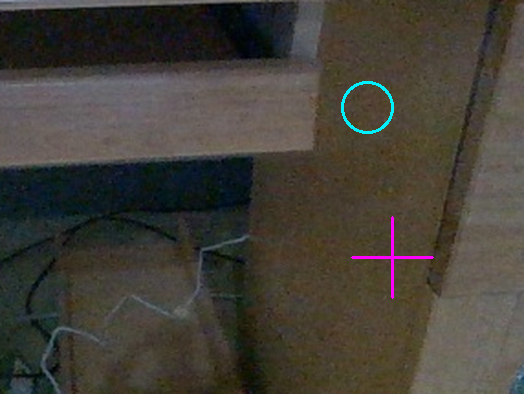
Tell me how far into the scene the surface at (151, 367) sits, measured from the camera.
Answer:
Approximately 109.0 cm.
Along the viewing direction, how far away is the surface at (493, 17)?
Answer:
Estimated at 41.4 cm.
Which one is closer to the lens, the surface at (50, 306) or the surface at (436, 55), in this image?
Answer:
The surface at (436, 55) is the nearer one.
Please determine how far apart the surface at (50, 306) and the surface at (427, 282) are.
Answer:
Straight line: 95.6 cm.
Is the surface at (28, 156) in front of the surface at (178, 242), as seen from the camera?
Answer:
Yes.
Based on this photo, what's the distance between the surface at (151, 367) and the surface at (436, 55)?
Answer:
75.8 cm or so.
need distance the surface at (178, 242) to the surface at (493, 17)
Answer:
Straight line: 103.4 cm.
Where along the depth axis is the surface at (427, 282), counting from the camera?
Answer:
Its depth is about 51.1 cm.
